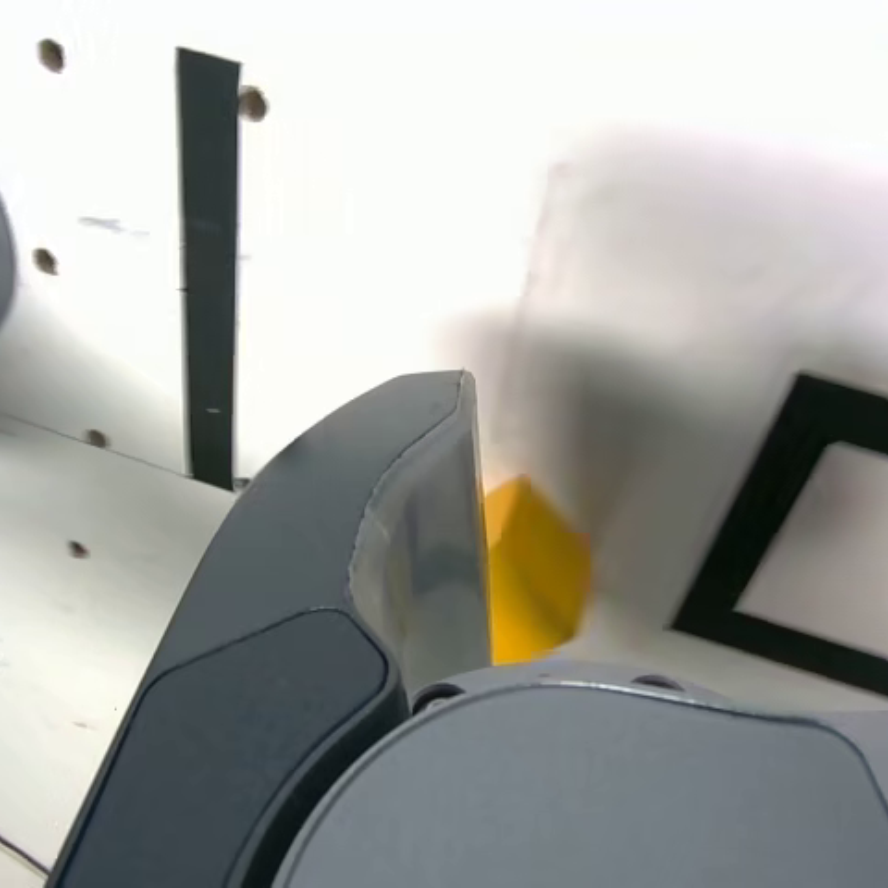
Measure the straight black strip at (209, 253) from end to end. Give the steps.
Actual span ≈ 14.8 cm
Opposite edges: (209, 56), (209, 483)
Span in pixels = 483 - 56 = 427 px
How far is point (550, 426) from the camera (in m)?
0.230
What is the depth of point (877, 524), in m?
0.219
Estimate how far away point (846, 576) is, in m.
0.231
